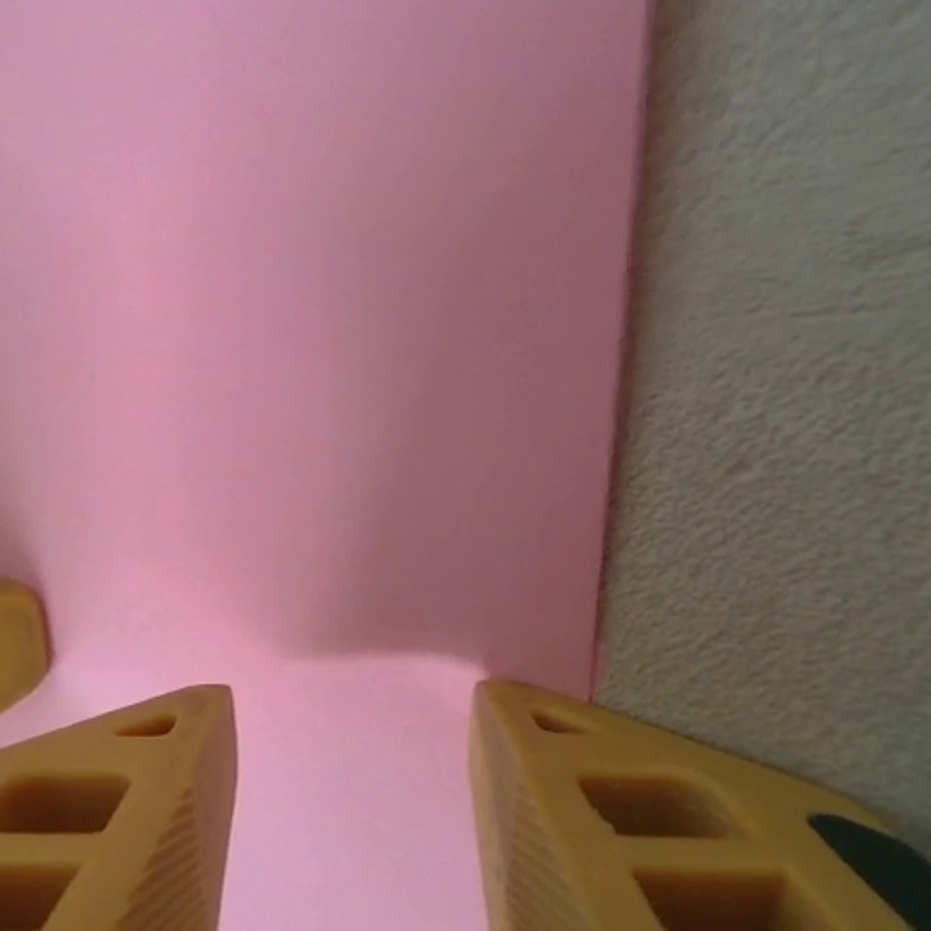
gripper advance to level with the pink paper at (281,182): 0.7 in
